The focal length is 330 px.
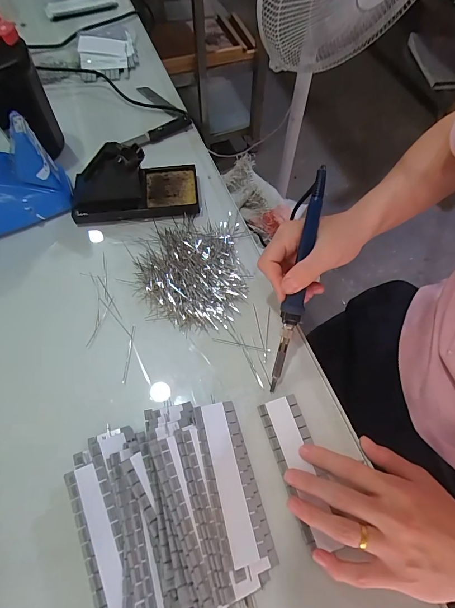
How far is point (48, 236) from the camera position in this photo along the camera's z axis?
1.356 ft

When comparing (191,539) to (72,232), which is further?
(72,232)

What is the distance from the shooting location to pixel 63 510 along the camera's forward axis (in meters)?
0.288

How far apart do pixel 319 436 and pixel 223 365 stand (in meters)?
0.116

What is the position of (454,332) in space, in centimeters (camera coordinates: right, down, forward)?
(24.2, 3.0, 35.1)

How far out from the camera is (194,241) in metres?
0.407

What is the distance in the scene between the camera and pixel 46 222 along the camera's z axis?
1.386 feet

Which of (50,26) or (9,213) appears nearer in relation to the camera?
(9,213)

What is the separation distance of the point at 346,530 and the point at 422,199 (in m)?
0.340

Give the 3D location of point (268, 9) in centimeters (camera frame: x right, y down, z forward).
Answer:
(6.5, -47.3, 52.9)

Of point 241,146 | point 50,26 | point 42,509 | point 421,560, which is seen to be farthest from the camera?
point 241,146

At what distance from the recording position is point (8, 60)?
358mm

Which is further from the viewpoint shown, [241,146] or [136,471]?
[241,146]

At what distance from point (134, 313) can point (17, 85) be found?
300 millimetres

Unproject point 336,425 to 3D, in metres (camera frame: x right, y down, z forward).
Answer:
(0.107, 0.118, 0.322)

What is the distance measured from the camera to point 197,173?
46.9cm

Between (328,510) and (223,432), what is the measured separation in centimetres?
10.5

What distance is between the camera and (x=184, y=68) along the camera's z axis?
3.992ft

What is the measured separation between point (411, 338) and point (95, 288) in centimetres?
39.1

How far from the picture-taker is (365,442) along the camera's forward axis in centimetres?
30.7

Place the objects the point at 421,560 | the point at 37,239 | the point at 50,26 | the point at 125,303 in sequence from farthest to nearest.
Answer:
the point at 50,26 > the point at 37,239 > the point at 125,303 > the point at 421,560

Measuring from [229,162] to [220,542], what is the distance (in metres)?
1.477

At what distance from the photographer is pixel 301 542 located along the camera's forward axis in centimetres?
27.2
